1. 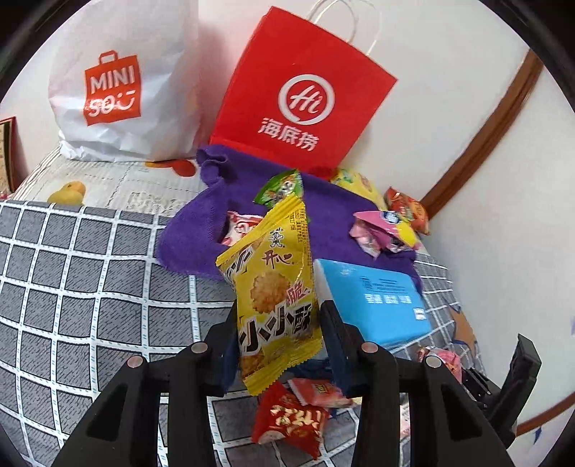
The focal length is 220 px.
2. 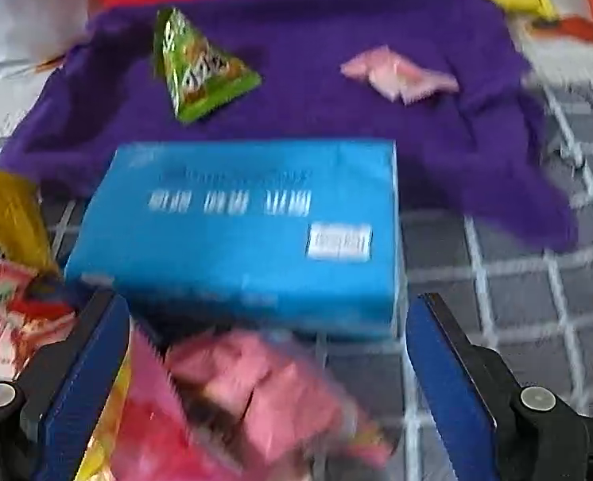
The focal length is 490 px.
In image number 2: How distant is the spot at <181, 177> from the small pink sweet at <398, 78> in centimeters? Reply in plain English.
The Euclidean distance from the small pink sweet at <398, 78> to the spot at <181, 177> measures 16.5 cm.
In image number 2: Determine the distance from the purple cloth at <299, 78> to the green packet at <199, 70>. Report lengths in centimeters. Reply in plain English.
The 3D distance between the purple cloth at <299, 78> and the green packet at <199, 70> comes to 7.7 cm.
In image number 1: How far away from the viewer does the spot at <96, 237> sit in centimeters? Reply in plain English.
The picture puts the spot at <96, 237> at a depth of 15.2 cm.
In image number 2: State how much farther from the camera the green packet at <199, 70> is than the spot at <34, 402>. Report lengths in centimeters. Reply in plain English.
From the camera, the green packet at <199, 70> is more distant than the spot at <34, 402> by 26.2 cm.
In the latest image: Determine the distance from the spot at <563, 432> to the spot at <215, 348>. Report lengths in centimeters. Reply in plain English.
Going straight from the spot at <563, 432> to the spot at <215, 348> covers 15.0 cm.
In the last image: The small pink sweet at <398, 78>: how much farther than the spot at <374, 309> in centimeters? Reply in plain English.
Taking the spot at <374, 309> as the reference, the small pink sweet at <398, 78> is farther away by 10.6 cm.
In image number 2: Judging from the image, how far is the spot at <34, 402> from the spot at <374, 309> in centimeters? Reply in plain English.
The segment joining the spot at <34, 402> and the spot at <374, 309> has a length of 15.3 cm.
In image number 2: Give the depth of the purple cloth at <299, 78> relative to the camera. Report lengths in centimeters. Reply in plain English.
In camera coordinates, the purple cloth at <299, 78> has a depth of 36.0 cm.
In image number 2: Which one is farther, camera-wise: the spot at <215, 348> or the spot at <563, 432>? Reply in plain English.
Between the spot at <215, 348> and the spot at <563, 432>, the greater distance from the camera belongs to the spot at <215, 348>.
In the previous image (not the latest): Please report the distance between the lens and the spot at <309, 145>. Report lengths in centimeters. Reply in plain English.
The spot at <309, 145> sits 33.4 cm from the camera.
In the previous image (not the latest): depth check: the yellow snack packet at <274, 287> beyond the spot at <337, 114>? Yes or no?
no
